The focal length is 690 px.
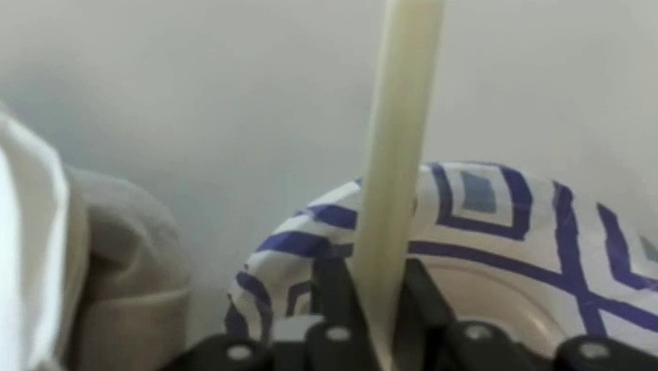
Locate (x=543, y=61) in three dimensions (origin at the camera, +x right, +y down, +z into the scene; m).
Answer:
(0.069, -0.040, 0.245)

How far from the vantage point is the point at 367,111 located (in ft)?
0.748

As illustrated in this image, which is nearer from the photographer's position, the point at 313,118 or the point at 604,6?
the point at 313,118

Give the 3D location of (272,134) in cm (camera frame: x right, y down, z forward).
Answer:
(-1.8, -1.6, 21.9)

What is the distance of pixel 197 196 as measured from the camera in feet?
0.691

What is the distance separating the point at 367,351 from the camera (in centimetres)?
12.4

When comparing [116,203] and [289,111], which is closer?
[116,203]

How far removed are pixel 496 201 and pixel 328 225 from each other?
4.7 cm

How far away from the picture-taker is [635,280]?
0.202 meters

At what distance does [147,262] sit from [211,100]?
0.108m

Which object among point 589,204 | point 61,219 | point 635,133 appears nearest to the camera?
point 61,219

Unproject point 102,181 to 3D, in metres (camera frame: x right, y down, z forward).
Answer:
(-0.042, -0.001, 0.126)

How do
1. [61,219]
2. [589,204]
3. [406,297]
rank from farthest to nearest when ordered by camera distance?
1. [589,204]
2. [406,297]
3. [61,219]

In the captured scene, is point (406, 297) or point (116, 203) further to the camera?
point (406, 297)

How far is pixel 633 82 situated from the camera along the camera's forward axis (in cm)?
25.1

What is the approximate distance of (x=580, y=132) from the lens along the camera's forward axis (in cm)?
24.3

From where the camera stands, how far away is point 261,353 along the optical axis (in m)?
0.118

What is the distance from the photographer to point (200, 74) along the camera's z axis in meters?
0.218

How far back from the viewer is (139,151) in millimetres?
209

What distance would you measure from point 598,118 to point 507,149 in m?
0.034

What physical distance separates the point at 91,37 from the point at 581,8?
16.2 cm

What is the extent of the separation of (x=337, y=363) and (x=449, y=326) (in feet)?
0.091

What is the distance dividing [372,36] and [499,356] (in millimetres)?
135
